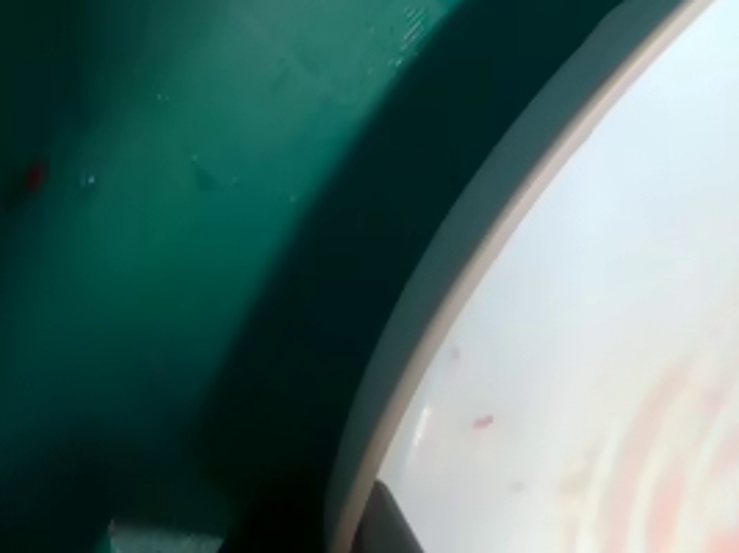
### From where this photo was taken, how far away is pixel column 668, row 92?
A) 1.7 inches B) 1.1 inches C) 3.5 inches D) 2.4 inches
C) 3.5 inches

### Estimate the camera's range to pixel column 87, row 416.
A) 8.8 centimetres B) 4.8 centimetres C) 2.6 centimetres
A) 8.8 centimetres

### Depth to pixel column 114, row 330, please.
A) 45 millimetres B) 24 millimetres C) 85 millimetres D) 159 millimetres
C) 85 millimetres

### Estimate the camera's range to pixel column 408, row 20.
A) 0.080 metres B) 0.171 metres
A) 0.080 metres

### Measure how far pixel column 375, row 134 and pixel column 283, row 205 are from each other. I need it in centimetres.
1.1 centimetres.

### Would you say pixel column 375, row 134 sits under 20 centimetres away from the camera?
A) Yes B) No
A) Yes

